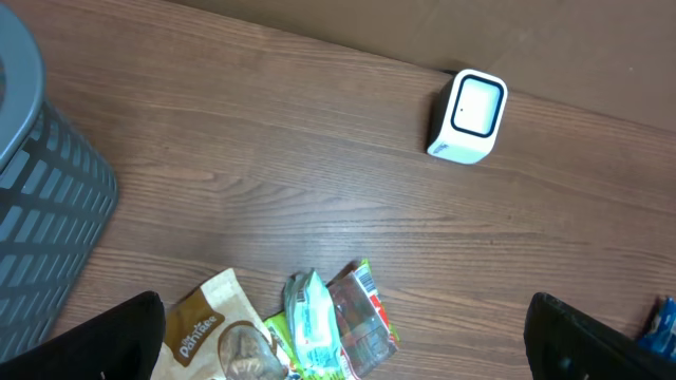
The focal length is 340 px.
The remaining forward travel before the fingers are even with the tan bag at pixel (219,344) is 8.3 inches.
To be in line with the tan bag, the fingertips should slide 5.6 inches left.
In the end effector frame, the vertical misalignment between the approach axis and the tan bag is 10.5 inches down.
